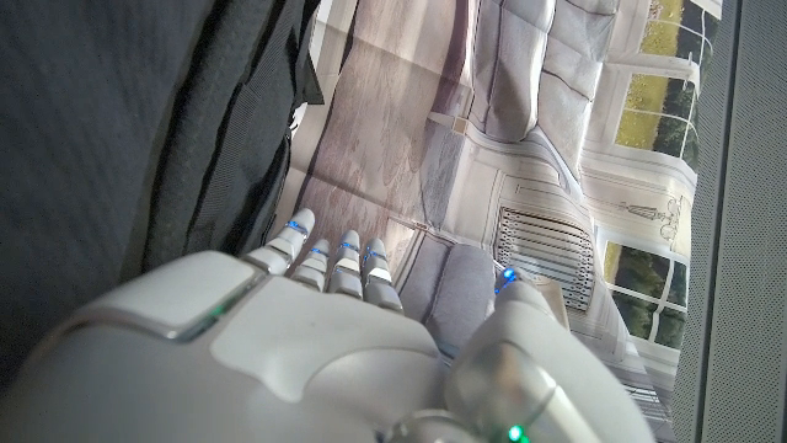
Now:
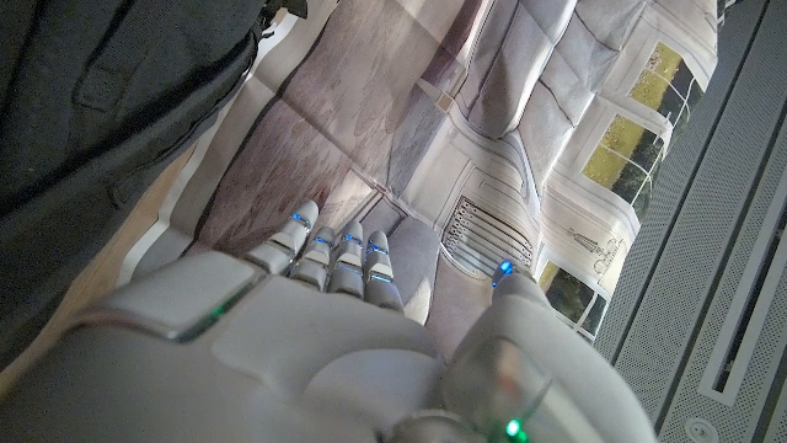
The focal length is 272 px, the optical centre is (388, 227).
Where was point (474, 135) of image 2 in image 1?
[496, 146]
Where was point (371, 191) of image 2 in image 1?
[414, 232]
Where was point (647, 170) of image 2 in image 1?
[686, 117]
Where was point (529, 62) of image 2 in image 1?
[527, 57]
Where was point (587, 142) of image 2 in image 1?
[610, 111]
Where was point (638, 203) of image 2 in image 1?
[688, 154]
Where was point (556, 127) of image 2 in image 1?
[573, 108]
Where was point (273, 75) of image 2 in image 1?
[301, 158]
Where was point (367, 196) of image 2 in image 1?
[411, 238]
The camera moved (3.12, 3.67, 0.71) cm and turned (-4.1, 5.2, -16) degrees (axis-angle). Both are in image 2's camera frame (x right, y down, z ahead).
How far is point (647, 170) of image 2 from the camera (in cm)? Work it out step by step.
Match in image 1: (686, 117)
Lens distortion: small, but non-square pixels can throw off triangulation
Depth ~ 61.1 cm
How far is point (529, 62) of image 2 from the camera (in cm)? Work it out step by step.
Match in image 1: (527, 57)
Lens distortion: small, but non-square pixels can throw off triangulation
Depth ~ 57.1 cm
